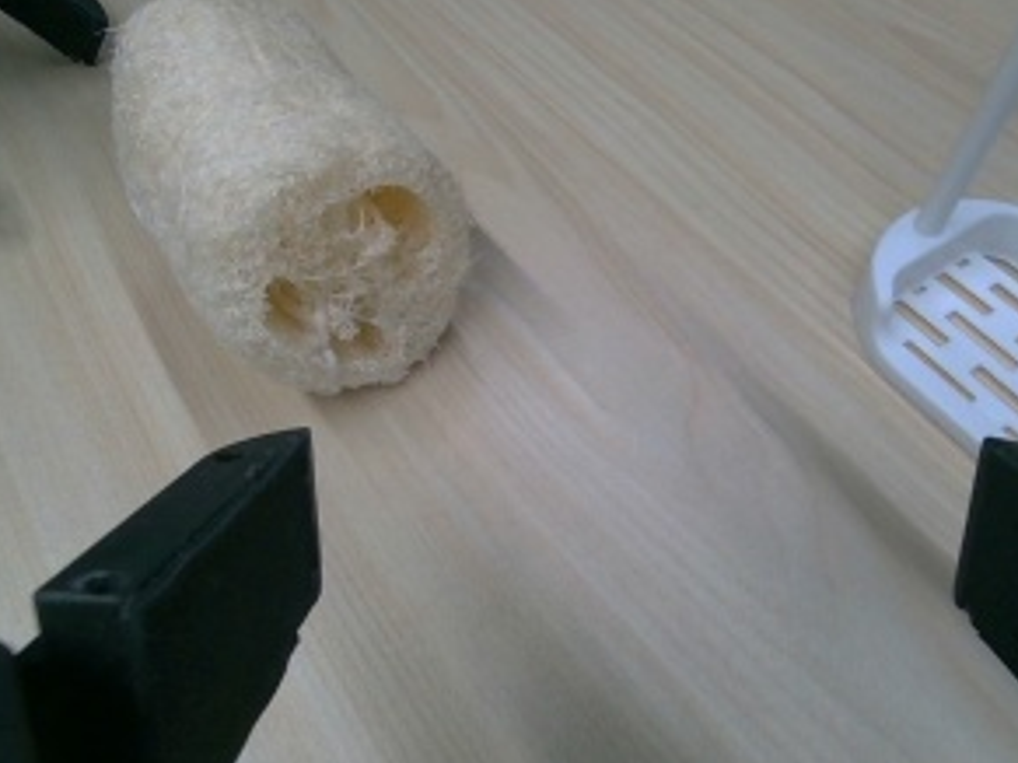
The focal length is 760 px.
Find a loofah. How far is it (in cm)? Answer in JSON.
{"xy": [299, 204], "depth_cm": 14.7}
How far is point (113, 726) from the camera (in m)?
0.06
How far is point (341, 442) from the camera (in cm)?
18.3
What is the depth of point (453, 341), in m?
0.20
